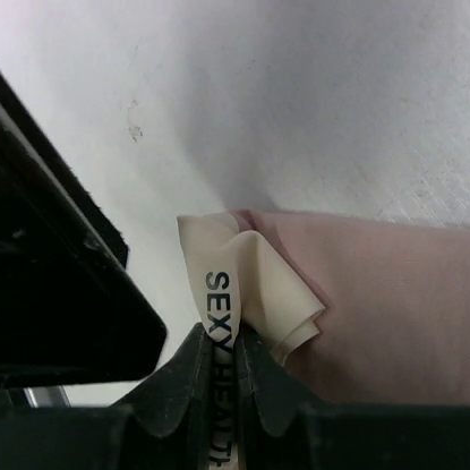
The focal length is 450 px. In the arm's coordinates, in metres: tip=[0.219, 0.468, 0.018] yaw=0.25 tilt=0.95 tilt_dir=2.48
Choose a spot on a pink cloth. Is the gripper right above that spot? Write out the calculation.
Pink cloth: at (441, 316)
Where the gripper would land: (238, 319)
Offset right in the picture: about 0.067 m
Offset up in the picture: about 0.014 m
Picture right, in the arm's axes = (cos(yaw), sin(yaw)) = (cos(0.25), sin(0.25)) = (0.969, 0.247)
Picture up, in the arm's axes = (-sin(yaw), cos(yaw)) = (-0.247, 0.969)
Move = offset right * picture right + offset up * picture up = 0.067 * (0.969, 0.247) + 0.014 * (-0.247, 0.969) = (0.061, 0.030) m
New position = tip + move = (0.219, 0.468) + (0.061, 0.030) = (0.280, 0.498) m
Distance to move = sqrt(0.061^2 + 0.030^2) = 0.068 m
Lined up (within 0.02 m)? 0.068 >= 0.02, so no
